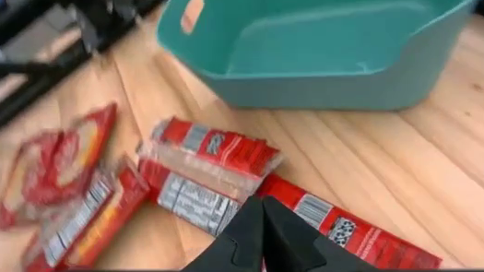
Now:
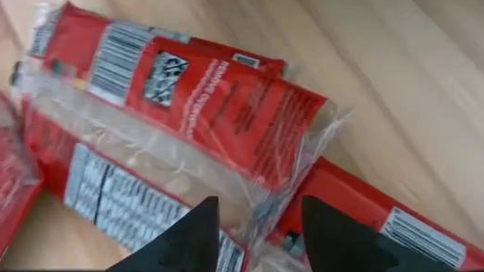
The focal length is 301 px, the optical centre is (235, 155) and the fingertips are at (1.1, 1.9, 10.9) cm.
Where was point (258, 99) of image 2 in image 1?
[252, 150]
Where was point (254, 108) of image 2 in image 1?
[250, 153]
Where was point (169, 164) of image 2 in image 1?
[213, 176]
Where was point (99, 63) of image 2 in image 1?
[186, 139]
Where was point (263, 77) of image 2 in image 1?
[254, 142]
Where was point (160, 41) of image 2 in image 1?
[214, 130]
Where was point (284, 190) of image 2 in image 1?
[258, 180]
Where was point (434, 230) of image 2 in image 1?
[321, 200]
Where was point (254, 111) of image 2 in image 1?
[250, 154]
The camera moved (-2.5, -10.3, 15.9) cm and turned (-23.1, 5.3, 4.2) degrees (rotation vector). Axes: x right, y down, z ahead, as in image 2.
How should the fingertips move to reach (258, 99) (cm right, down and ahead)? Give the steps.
Same point in image 1: (252, 150)
Lens distortion: small
With the camera's turn undone = (252, 150) rotated by (23.1, -5.3, -4.2) degrees = (219, 20)
Disparity in y = 20 - 99 = -79 px
Pixels from centre = 20 - 155 = -135 px
Depth = (focal length · move down - pixels from centre · move ahead) / disparity = (301 · (-10.3) - (-135) · 15.9) / (-79) = (-3100.3 - (-2146.5)) / (-79) = -953.8 / (-79) = 12.1 cm
Right of the camera = (x - centre x) · depth / focal length = (258 - 235) · 12.1 / 301 = 0.9 cm
Down from the camera = (y - centre y) · depth / focal length = (99 - 155) · 12.1 / 301 = -2.3 cm
From the fingertips = (right, down, depth) - fingertips = (0.9, -2.3, 12.1) - (1.1, 1.9, 10.9) = (-0.2, -4.2, 1.2) cm
Between the fingers? no
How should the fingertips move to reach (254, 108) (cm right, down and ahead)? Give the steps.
Same point in image 1: (250, 153)
Lens distortion: small
With the camera's turn undone = (250, 153) rotated by (23.1, -5.3, -4.2) degrees = (217, 24)
Disparity in y = 24 - 108 = -84 px
Pixels from centre = 24 - 155 = -131 px
Depth = (focal length · move down - pixels from centre · move ahead) / disparity = (301 · (-10.3) - (-131) · 15.9) / (-84) = (-3100.3 - (-2082.9)) / (-84) = -1017.4 / (-84) = 12.1 cm
Right of the camera = (x - centre x) · depth / focal length = (254 - 235) · 12.1 / 301 = 0.8 cm
Down from the camera = (y - centre y) · depth / focal length = (108 - 155) · 12.1 / 301 = -1.9 cm
From the fingertips = (right, down, depth) - fingertips = (0.8, -1.9, 12.1) - (1.1, 1.9, 10.9) = (-0.3, -3.8, 1.2) cm
Between the fingers? no
